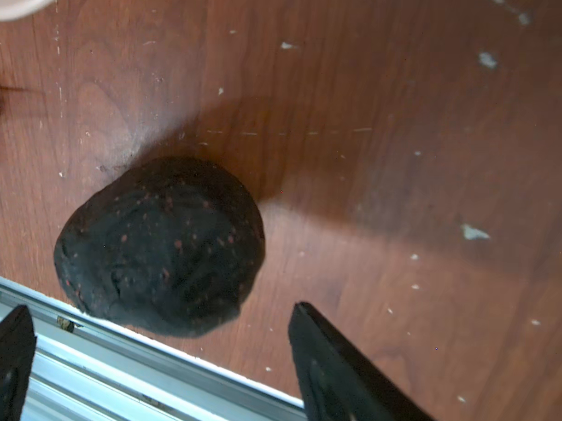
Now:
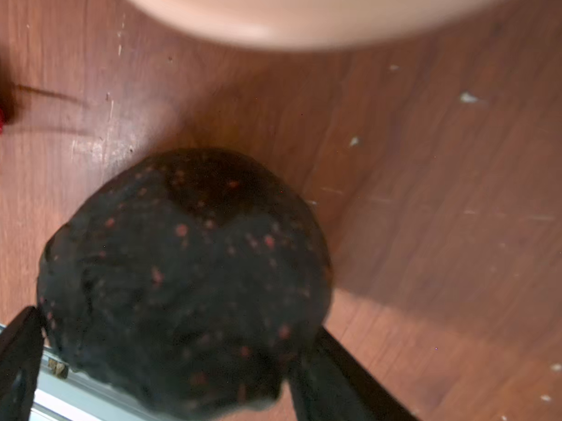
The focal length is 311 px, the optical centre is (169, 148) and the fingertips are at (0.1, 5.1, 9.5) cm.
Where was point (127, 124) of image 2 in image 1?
[72, 104]
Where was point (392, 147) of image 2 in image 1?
[246, 91]
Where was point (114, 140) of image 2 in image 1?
[66, 117]
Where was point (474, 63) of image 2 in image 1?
[283, 19]
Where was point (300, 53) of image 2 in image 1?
[171, 34]
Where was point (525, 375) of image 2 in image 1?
[393, 268]
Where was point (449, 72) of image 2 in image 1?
[269, 28]
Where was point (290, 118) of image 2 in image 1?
[175, 81]
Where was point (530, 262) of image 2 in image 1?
[367, 167]
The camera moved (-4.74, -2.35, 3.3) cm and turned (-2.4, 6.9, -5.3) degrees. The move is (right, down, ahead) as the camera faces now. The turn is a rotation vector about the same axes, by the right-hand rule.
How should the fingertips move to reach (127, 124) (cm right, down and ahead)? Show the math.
Same point in image 1: (72, 104)
Lens distortion: small
With the camera's turn undone = (72, 104) rotated by (2.4, -6.9, 5.3) degrees = (34, 77)
Shift in x = 34 - 127 = -93 px
Pixels from centre = 34 - 169 = -135 px
Depth = (focal length · move right - pixels from centre · move ahead) / shift = (311 · (-4.74) - (-135) · 3.3) / (-93) = (-1474.14 - (-445.5)) / (-93) = -1028.64 / (-93) = 11.1 cm
Right of the camera = (x - centre x) · depth / focal length = (127 - 169) · 11.1 / 311 = -1.5 cm
Down from the camera = (y - centre y) · depth / focal length = (124 - 148) · 11.1 / 311 = -0.9 cm
Offset = (right, down, depth) - fingertips = (-1.5, -0.9, 11.1) - (0.1, 5.1, 9.5) = (-1.6, -6.0, 1.6) cm
Is that point where the fingertips would close? no
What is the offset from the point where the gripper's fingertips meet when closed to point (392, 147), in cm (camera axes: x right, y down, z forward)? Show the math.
Same point in image 1: (246, 91)
Lens distortion: small
With the camera's turn undone = (246, 91) rotated by (2.4, -6.9, 5.3) degrees = (213, 84)
Shift in x = 213 - 392 = -179 px
Pixels from centre = 213 - 169 = 44 px
Depth = (focal length · move right - pixels from centre · move ahead) / shift = (311 · (-4.74) - 44 · 3.3) / (-179) = (-1474.14 - 145.2) / (-179) = -1619.34 / (-179) = 9.0 cm
Right of the camera = (x - centre x) · depth / focal length = (392 - 169) · 9.0 / 311 = 6.5 cm
Down from the camera = (y - centre y) · depth / focal length = (147 - 148) · 9.0 / 311 = 0.0 cm
Offset = (right, down, depth) - fingertips = (6.5, 0.0, 9.0) - (0.1, 5.1, 9.5) = (6.4, -5.1, -0.5) cm
Is that point where the fingertips would close? no
